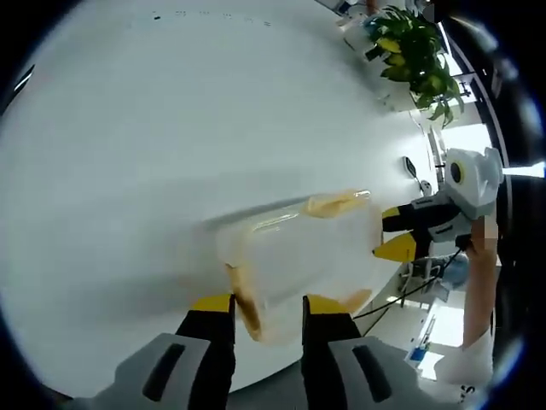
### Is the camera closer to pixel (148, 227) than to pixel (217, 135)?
yes

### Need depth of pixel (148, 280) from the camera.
13.6 cm

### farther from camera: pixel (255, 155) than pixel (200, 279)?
yes

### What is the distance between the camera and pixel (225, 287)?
17.6 cm

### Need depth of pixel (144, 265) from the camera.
13.6 cm

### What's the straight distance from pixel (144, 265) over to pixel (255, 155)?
16.8 cm

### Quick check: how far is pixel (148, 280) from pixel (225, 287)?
8.3 cm

